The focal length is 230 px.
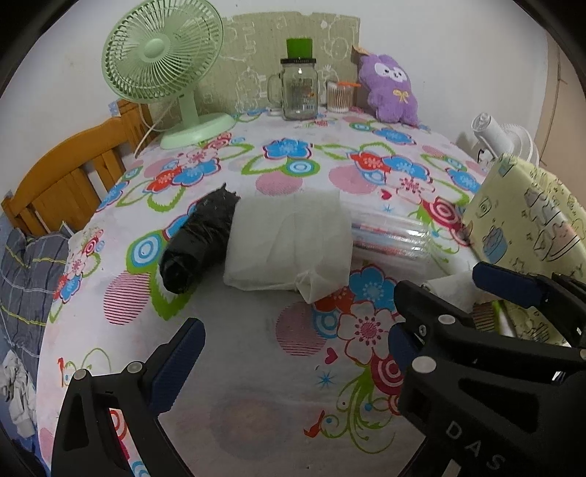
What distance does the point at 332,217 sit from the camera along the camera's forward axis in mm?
145

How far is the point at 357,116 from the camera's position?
1.412 feet

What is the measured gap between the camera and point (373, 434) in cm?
9.2

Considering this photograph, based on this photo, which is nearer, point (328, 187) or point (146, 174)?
point (328, 187)

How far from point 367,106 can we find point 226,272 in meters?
0.593

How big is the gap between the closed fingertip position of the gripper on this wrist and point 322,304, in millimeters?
26

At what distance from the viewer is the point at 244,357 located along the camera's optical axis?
127 millimetres

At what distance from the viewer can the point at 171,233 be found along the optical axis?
199 millimetres

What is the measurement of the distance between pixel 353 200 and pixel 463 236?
0.125m

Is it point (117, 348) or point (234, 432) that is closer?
point (234, 432)

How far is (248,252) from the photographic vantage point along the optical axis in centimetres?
14.6

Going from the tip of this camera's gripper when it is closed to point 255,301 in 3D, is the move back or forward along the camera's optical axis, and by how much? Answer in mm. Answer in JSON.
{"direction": "forward", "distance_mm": 22}

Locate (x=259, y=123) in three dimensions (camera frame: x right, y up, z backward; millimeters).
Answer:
(-74, 274, -404)

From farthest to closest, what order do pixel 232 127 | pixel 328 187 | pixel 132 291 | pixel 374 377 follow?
pixel 232 127
pixel 328 187
pixel 132 291
pixel 374 377

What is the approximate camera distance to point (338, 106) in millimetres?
441

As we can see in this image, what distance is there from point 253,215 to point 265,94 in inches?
19.03

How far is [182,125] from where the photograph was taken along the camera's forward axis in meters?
0.394

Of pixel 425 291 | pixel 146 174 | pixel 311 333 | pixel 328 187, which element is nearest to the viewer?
pixel 425 291

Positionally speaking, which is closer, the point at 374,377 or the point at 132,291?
the point at 374,377

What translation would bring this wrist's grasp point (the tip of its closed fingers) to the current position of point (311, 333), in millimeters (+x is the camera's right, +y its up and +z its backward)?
(10, -14, -6)

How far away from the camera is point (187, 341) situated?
0.290 feet

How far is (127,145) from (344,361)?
2.297ft

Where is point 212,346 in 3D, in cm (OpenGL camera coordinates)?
(-5.4, -5.8, -13.1)

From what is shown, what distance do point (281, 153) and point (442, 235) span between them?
0.760ft

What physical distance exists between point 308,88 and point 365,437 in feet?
1.647

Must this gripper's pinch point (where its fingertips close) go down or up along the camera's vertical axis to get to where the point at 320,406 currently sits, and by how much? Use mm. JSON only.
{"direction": "down", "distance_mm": 50}

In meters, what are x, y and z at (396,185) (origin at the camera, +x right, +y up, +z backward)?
(0.120, 0.084, -0.240)
